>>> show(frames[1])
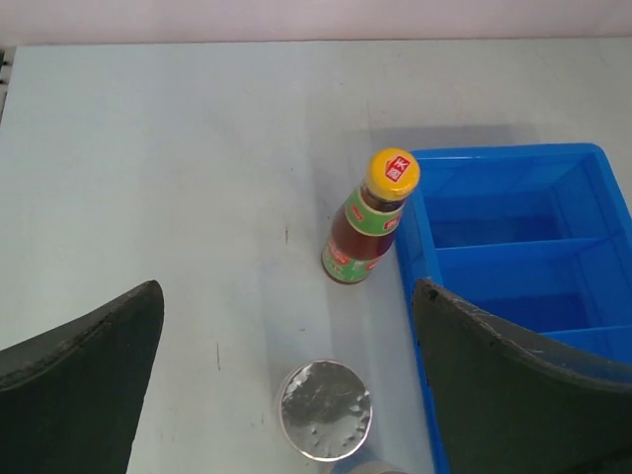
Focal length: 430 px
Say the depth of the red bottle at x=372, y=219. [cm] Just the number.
30.0
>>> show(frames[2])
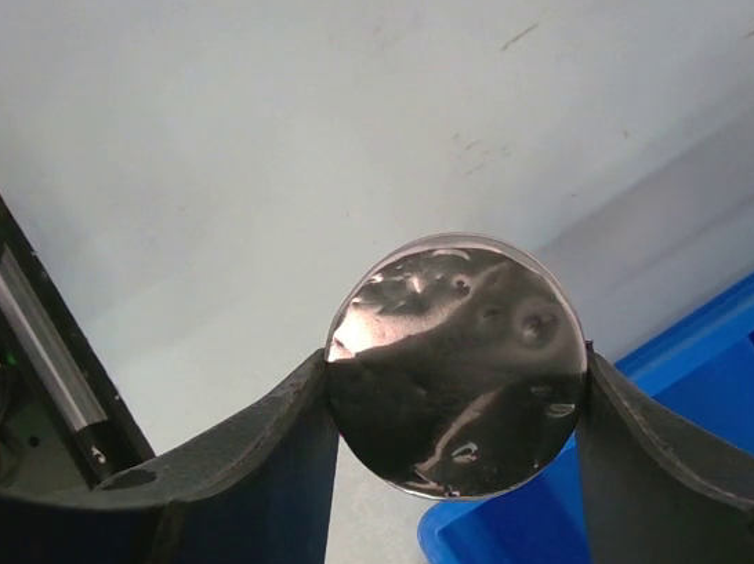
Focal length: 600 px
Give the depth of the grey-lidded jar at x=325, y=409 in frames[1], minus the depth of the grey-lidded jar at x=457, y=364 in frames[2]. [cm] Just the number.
12.5
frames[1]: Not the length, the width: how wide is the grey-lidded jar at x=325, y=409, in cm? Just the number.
5.7
